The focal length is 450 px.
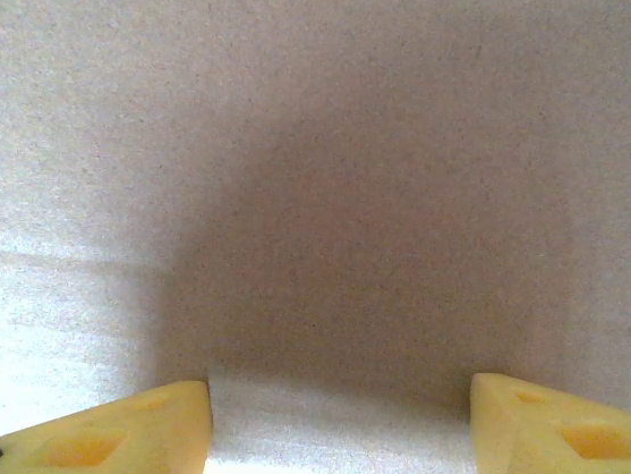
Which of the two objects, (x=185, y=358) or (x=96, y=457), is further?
(x=185, y=358)

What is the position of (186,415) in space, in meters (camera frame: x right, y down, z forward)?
(-0.024, 0.033, 0.082)

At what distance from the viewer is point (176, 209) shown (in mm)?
88

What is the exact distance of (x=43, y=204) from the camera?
8.9cm

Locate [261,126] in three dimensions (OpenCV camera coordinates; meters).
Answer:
(-0.010, -0.021, 0.084)

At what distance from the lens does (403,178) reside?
0.278 ft

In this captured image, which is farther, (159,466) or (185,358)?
(185,358)

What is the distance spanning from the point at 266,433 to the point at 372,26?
0.08m

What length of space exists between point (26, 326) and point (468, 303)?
9.1 centimetres

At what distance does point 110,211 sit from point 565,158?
8.8 centimetres

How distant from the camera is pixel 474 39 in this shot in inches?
3.12

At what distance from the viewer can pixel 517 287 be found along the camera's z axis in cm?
8.8

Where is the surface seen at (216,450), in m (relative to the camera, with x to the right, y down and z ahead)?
(-0.021, 0.047, 0.098)

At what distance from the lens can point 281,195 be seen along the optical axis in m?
0.09

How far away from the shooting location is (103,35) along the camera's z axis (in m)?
0.08

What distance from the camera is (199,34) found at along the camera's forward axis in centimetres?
8.1

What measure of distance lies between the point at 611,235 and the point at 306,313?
0.06m

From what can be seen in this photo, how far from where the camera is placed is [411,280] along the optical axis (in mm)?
88

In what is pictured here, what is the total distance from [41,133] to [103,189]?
0.051 ft

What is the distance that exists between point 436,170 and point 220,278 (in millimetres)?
47
